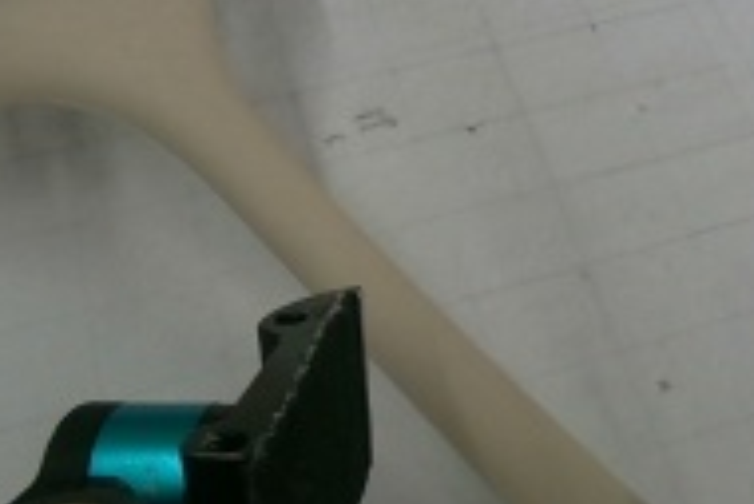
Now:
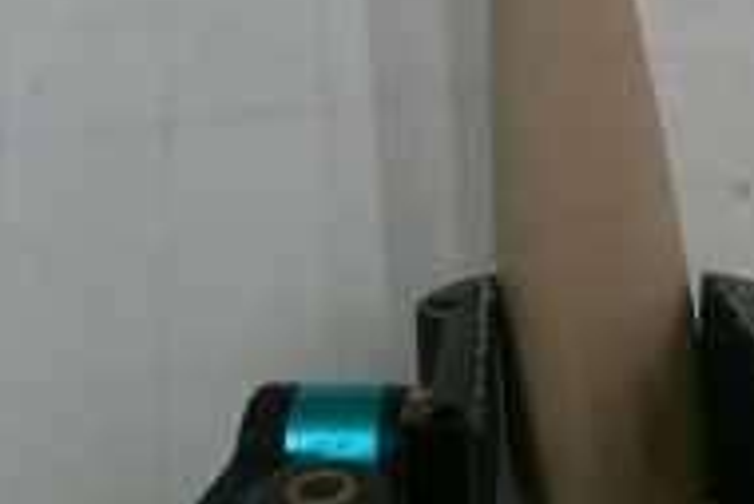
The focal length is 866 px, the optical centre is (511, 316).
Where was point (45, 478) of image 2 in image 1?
[14, 382]
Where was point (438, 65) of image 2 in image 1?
[252, 79]
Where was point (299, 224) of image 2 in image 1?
[167, 196]
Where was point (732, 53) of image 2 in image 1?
[457, 41]
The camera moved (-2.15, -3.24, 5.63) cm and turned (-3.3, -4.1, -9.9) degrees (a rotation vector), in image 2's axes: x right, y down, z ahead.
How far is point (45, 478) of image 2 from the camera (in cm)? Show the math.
Same point in image 1: (14, 382)
Lens distortion: small
With the camera's turn undone = (14, 382) rotated by (3.3, 4.1, 9.9) degrees = (93, 253)
Parallax in y = 253 - 478 = -225 px
Pixels from centre = 253 - 316 = -63 px
Depth = (focal length * move down - pixels from centre * move ahead) / parallax = (866 * (-3.24) - (-63) * 5.63) / (-225) = (-2805.84 - (-354.69)) / (-225) = -2451.15 / (-225) = 10.9 cm
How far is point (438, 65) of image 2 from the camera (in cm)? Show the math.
Same point in image 1: (252, 79)
Lens distortion: small
With the camera's turn undone = (252, 79) rotated by (3.3, 4.1, 9.9) degrees = (362, -7)
Parallax in x = 362 - 438 = -76 px
Pixels from centre = 362 - 511 = -149 px
Depth = (focal length * move right - pixels from centre * move ahead) / parallax = (866 * (-2.15) - (-149) * 5.63) / (-76) = (-1861.9 - (-838.87)) / (-76) = -1023.03 / (-76) = 13.5 cm
